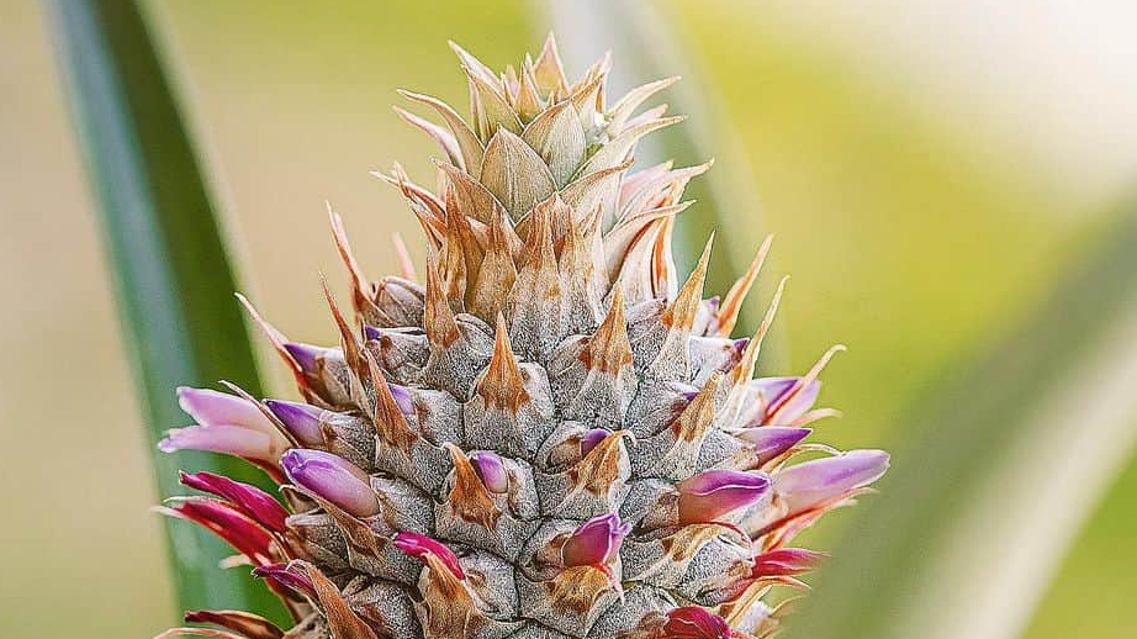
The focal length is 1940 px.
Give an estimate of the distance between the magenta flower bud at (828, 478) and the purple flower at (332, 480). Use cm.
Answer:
About 8.0 centimetres.
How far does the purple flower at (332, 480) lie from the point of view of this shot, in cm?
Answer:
About 29.1 centimetres.
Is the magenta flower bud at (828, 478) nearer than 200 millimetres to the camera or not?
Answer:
No.
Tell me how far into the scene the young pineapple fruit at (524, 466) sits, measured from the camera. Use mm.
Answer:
About 292 millimetres.
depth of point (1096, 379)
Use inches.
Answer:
About 7.4 inches.
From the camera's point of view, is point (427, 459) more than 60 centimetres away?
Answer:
No.
